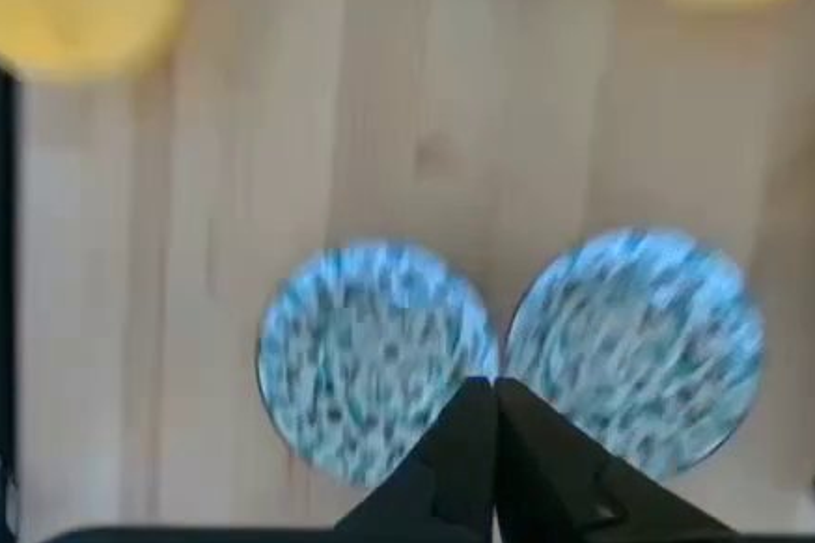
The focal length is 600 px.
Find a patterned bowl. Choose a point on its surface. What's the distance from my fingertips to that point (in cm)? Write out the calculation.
Where the fingertips would meet: at (492, 413), depth ~ 10.9 cm
Patterned bowl: at (635, 333), depth ~ 33.1 cm
Ahead = object depth - fingertip depth = 33.1 - 10.9 = 22.2 cm
Right of the fingertips ~ 10.1 cm
Down from the fingertips ~ -0.7 cm
Total distance = sqrt(ahead**2 + right**2 + down**2) = sqrt(22.2**2 + 10.1**2 + (-0.7)**2) = 24.4 cm
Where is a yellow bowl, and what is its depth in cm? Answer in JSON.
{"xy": [68, 28], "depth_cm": 34.7}
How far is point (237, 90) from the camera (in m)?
0.351
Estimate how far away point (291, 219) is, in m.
0.355
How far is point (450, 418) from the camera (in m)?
0.085
